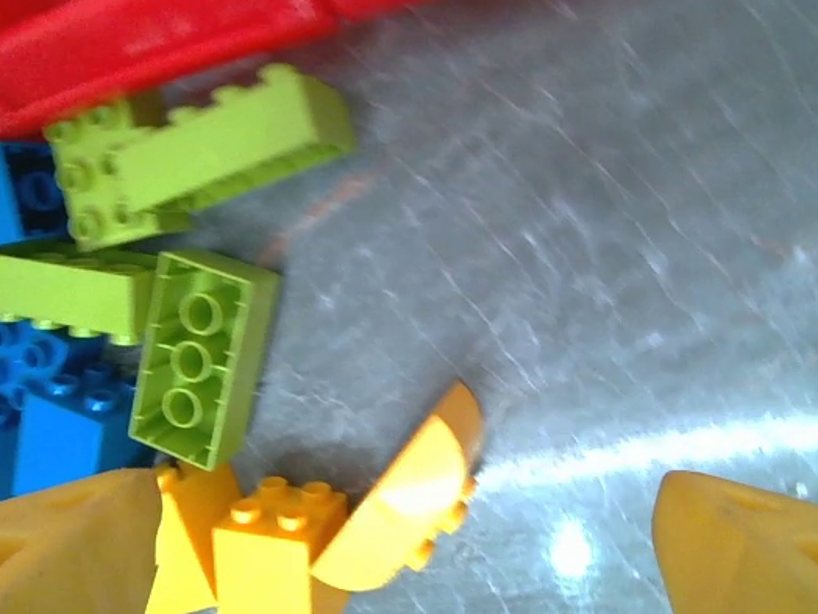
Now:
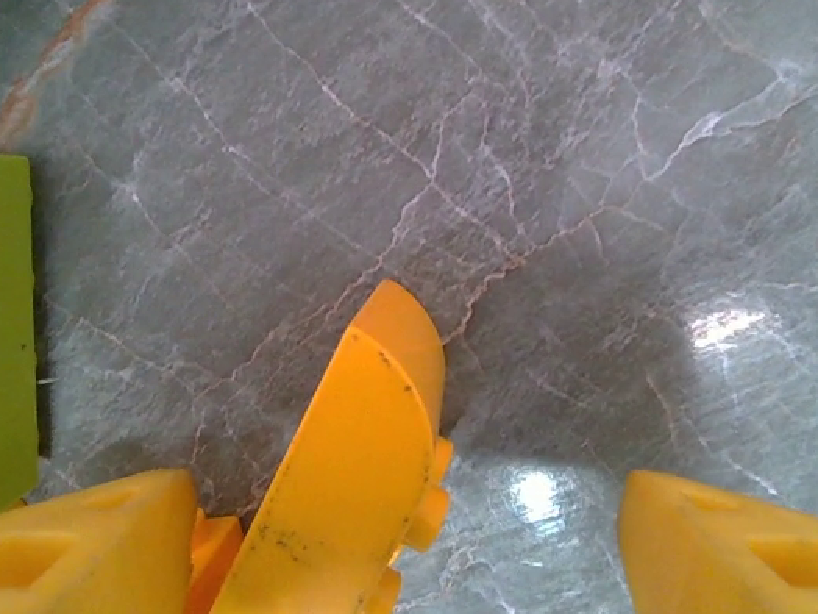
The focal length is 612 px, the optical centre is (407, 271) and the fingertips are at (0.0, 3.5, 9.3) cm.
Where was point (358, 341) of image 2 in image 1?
[436, 420]
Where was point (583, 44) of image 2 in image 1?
[589, 281]
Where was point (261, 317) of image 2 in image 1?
[384, 385]
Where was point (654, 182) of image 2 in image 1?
[618, 363]
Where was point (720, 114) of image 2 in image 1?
[661, 336]
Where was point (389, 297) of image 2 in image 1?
[458, 394]
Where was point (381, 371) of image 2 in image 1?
[445, 438]
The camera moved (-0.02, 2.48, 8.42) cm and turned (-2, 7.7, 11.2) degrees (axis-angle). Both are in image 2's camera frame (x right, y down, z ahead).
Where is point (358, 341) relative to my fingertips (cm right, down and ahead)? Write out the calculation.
Match in image 1: (436, 420)
Lens distortion: small
With the camera's turn undone = (436, 420) rotated by (2, -7.7, -11.2) degrees = (380, 397)
Shift in y = 397 − 341 = 56 px
Pixels from centre = 397 − 271 = 126 px
Depth = (focal length × move down − pixels from centre × move ahead) / shift = (612 × 2.48 − 126 × 8.42) / 56 = (1517.76 − 1060.92) / 56 = 456.84 / 56 = 8.2 cm
Right of the camera = (x − centre x) × depth / focal length = (358 − 407) × 8.2 / 612 = -0.7 cm
Down from the camera = (y − centre y) × depth / focal length = (341 − 271) × 8.2 / 612 = 0.9 cm
Offset = (right, down, depth) − fingertips = (-0.7, 0.9, 8.2) − (0.0, 3.5, 9.3) = (-0.7, -2.6, -1.1) cm
Between the fingers? no
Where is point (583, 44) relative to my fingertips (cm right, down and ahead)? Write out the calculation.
Match in image 1: (589, 281)
Lens distortion: small
With the camera's turn undone = (589, 281) rotated by (2, -7.7, -11.2) degrees = (500, 233)
Shift in y = 233 − 44 = 189 px
Pixels from centre = 233 − 271 = -38 px
Depth = (focal length × move down − pixels from centre × move ahead) / shift = (612 × 2.48 − (-38) × 8.42) / 189 = (1517.76 − (-319.96)) / 189 = 1837.72 / 189 = 9.7 cm
Right of the camera = (x − centre x) × depth / focal length = (583 − 407) × 9.7 / 612 = 2.8 cm
Down from the camera = (y − centre y) × depth / focal length = (44 − 271) × 9.7 / 612 = -3.6 cm
Offset = (right, down, depth) − fingertips = (2.8, -3.6, 9.7) − (0.0, 3.5, 9.3) = (2.8, -7.1, 0.4) cm
Between the fingers? no
